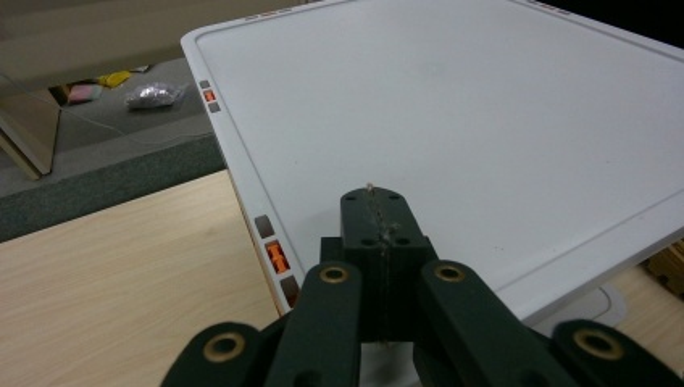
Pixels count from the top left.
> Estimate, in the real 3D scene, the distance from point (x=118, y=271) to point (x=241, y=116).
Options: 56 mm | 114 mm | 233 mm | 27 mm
233 mm
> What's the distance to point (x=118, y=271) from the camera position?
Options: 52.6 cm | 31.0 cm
31.0 cm
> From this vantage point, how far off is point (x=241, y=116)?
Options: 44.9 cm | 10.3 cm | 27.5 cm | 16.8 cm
16.8 cm
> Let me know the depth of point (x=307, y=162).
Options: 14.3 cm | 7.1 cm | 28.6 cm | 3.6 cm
14.3 cm
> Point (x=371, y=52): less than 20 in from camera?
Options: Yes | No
Yes
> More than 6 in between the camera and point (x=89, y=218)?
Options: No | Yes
Yes
